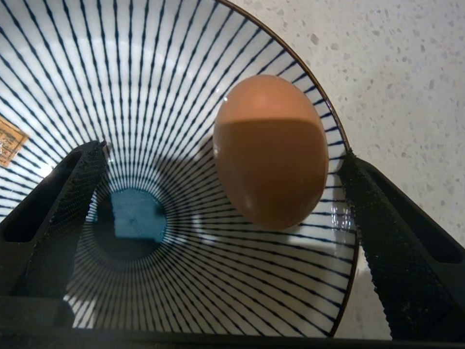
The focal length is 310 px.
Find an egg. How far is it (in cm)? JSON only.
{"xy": [270, 141], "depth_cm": 10.8}
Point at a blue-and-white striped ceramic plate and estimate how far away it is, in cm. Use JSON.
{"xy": [116, 71], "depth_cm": 12.4}
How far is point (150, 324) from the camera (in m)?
0.135
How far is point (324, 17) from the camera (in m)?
0.160
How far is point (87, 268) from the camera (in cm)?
12.9
